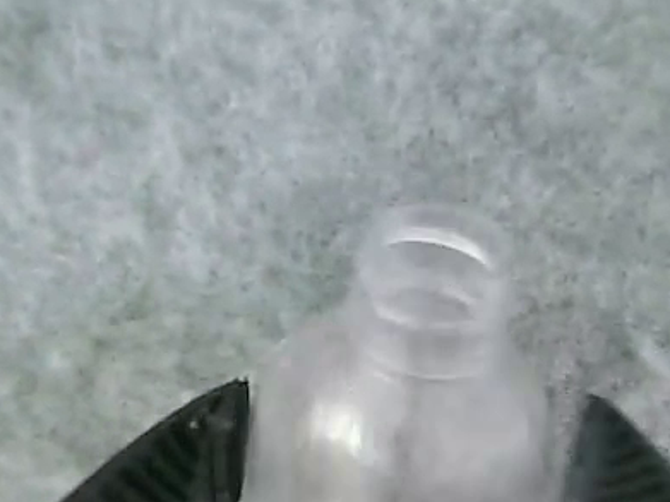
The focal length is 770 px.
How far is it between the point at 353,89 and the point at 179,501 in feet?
0.255

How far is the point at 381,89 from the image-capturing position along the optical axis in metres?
0.141

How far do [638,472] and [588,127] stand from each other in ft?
0.226

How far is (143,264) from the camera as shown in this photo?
0.143 metres

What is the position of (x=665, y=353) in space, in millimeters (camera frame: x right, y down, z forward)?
(68, 21, 159)

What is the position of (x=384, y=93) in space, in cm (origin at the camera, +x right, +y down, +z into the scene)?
(0.9, -2.9, 14.1)

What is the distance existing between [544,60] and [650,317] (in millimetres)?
57

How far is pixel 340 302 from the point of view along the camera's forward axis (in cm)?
14.6

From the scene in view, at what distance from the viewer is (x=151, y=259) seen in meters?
0.143

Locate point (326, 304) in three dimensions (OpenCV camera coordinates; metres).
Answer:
(-0.002, 0.010, 0.148)

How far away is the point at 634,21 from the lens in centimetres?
14.4

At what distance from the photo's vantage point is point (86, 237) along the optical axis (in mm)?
141

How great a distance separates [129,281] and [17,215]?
0.074ft

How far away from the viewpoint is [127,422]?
0.149 meters

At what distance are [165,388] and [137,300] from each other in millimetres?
18

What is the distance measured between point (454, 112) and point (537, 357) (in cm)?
5.2

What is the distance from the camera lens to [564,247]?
0.152m

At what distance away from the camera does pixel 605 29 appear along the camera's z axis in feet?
0.471
